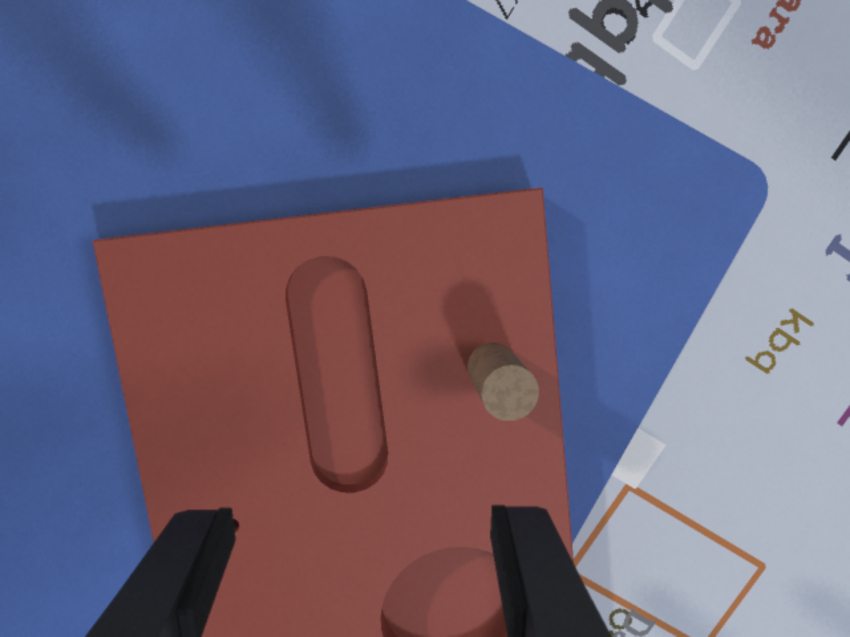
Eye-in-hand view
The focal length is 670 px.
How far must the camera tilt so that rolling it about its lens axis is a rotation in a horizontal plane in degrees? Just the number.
11
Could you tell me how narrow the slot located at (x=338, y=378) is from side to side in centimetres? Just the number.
2
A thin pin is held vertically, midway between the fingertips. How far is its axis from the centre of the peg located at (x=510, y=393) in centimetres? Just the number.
3
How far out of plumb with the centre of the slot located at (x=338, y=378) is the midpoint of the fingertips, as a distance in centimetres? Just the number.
1
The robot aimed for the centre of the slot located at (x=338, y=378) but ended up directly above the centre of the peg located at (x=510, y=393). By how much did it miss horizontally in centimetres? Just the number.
4
